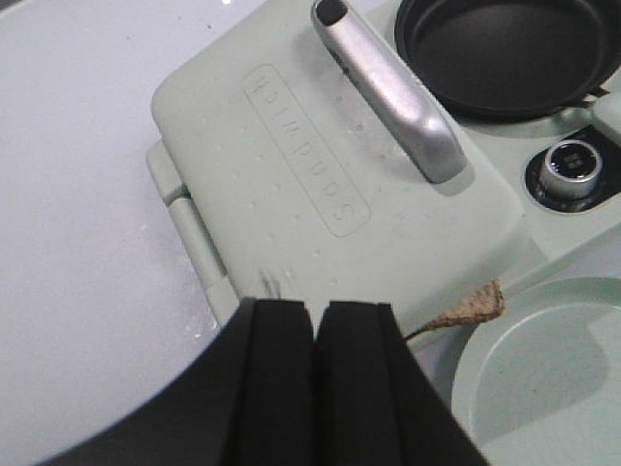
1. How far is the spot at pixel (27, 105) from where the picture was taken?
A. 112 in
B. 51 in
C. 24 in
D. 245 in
C.
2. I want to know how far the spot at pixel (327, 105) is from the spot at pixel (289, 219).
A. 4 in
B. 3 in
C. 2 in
B.
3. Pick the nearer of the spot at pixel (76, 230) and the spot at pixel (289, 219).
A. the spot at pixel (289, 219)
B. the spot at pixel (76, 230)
A.
